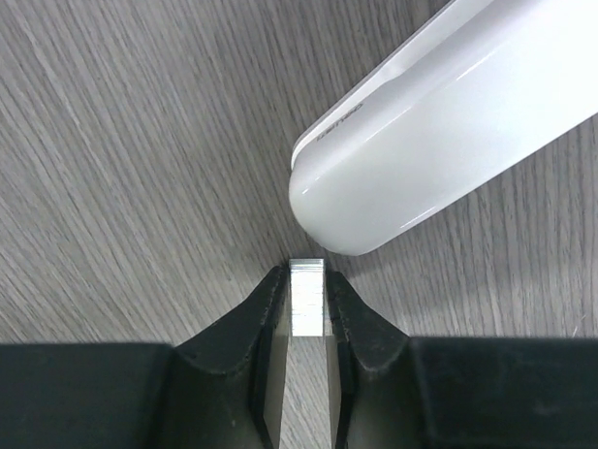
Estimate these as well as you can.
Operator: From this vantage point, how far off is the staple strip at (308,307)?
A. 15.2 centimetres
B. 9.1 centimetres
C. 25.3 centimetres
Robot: A. 15.2 centimetres
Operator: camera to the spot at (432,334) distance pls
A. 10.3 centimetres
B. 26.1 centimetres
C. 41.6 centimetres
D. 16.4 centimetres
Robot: D. 16.4 centimetres
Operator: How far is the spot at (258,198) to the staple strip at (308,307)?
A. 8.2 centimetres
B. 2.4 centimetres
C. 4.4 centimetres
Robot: C. 4.4 centimetres
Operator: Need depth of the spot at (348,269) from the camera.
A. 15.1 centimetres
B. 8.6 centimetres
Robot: A. 15.1 centimetres
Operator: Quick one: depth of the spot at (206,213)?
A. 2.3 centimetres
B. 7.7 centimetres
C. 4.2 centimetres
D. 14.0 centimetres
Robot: D. 14.0 centimetres
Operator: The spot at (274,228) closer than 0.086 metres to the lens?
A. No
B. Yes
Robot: A. No
